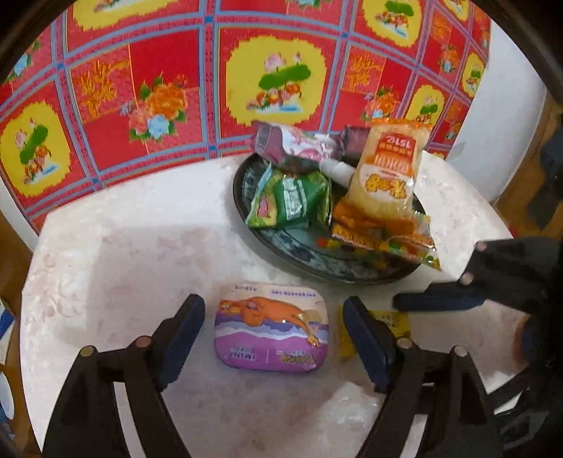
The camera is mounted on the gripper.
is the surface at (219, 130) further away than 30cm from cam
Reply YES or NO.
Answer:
NO.
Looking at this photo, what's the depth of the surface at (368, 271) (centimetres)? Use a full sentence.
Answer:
The surface at (368, 271) sits 12.5cm from the camera.
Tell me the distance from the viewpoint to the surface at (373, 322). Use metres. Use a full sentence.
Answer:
The surface at (373, 322) is at a depth of 0.083m.
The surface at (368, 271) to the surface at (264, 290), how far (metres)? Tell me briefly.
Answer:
Straight-line distance, the surface at (368, 271) to the surface at (264, 290): 0.066m.
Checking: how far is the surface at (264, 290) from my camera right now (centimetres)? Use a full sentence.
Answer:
The range from the camera to the surface at (264, 290) is 11.0cm.
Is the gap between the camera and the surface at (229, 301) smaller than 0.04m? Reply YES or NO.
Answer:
NO.
